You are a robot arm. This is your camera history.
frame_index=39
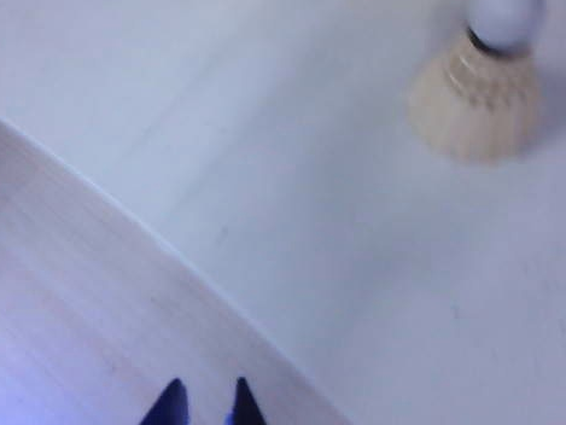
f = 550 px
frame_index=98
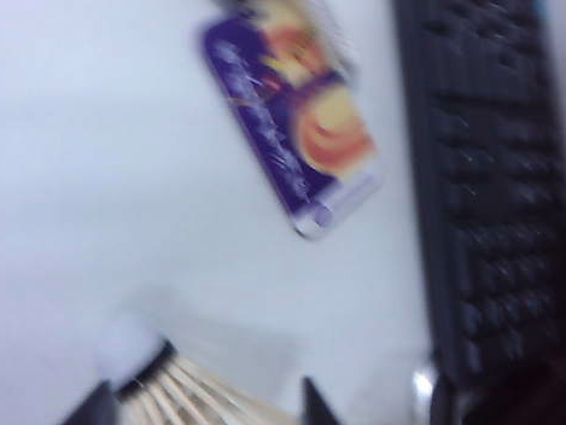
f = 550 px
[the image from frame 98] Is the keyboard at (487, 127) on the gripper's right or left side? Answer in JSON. {"estimate": "right"}
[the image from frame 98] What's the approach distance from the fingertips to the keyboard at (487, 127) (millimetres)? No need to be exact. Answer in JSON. {"estimate_mm": 222}
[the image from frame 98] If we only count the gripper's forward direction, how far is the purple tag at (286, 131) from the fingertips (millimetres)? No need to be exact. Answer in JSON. {"estimate_mm": 173}
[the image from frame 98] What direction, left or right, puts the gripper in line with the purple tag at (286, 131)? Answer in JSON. {"estimate": "right"}
